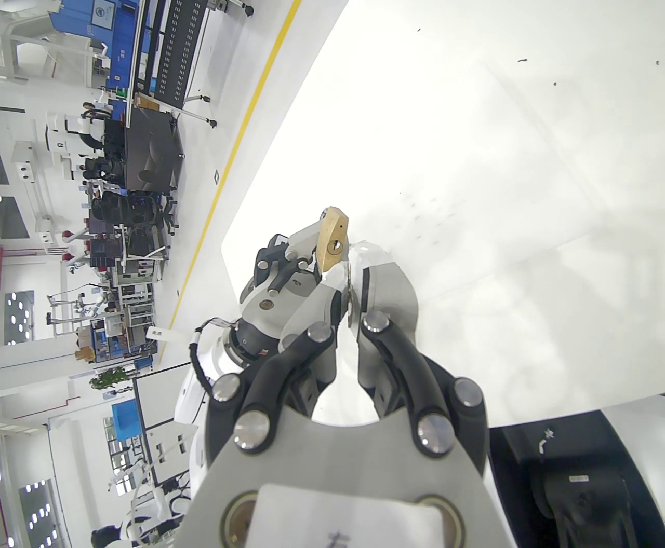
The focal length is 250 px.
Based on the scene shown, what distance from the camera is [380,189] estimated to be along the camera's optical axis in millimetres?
347

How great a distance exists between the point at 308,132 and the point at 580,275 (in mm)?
426

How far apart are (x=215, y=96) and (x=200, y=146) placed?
63.4 cm

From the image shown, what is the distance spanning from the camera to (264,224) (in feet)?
1.907

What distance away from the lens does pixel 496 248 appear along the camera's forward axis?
0.258 meters

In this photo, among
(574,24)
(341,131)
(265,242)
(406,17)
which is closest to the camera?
(574,24)

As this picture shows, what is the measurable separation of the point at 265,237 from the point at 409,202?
0.368 meters

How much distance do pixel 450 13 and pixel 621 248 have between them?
0.963ft

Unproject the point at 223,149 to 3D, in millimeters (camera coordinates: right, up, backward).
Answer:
(-1132, 1138, -2385)

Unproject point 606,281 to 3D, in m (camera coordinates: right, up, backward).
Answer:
(0.225, -0.013, -0.203)

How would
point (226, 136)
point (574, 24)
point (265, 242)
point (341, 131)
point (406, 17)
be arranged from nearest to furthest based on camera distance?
point (574, 24) < point (406, 17) < point (341, 131) < point (265, 242) < point (226, 136)

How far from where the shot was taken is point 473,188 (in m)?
0.266

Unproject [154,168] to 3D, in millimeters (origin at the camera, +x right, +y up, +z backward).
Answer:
(-2664, 1403, -3424)

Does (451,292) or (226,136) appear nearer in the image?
(451,292)

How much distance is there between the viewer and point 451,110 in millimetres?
272

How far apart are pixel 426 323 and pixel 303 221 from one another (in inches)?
11.19

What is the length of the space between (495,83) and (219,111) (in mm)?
2907

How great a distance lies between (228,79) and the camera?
2214mm

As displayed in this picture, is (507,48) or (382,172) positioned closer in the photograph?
(507,48)

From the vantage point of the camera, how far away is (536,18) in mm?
209

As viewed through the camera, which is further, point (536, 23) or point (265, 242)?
point (265, 242)

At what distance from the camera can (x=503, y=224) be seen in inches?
9.88

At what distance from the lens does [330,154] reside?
0.407 metres
